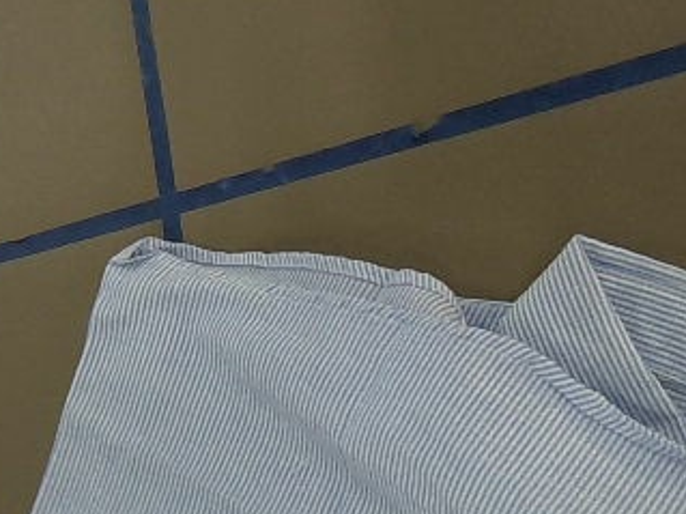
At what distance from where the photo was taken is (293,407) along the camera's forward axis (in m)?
0.408

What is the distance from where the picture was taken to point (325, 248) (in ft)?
1.389

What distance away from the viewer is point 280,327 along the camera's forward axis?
412 mm

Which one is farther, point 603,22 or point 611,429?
point 603,22

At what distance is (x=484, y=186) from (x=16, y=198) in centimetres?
25.0

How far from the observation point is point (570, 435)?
344mm

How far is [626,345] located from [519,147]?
88 millimetres

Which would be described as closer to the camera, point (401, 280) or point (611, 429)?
point (611, 429)

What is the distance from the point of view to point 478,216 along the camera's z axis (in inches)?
15.43

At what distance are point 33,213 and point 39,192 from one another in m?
0.011

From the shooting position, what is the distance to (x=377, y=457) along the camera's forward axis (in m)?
0.375

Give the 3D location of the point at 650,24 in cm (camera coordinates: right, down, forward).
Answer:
(11.2, -8.4, 37.0)

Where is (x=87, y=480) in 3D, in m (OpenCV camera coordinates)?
(-0.119, 0.104, 0.457)

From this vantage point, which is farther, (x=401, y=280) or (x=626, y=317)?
(x=401, y=280)

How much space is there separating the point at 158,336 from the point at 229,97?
0.111m

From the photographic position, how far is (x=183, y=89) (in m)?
0.465

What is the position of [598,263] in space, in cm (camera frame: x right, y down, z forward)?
(9.5, 0.3, 36.9)

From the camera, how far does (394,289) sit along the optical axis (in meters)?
0.390

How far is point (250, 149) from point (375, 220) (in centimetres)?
7.0

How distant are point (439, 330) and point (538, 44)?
116 mm

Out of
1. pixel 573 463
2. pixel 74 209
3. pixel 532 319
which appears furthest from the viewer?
pixel 74 209

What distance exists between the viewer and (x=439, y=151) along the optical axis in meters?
0.402

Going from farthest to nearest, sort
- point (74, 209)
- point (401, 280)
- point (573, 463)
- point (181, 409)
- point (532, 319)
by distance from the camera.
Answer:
point (74, 209) > point (181, 409) > point (401, 280) > point (532, 319) > point (573, 463)
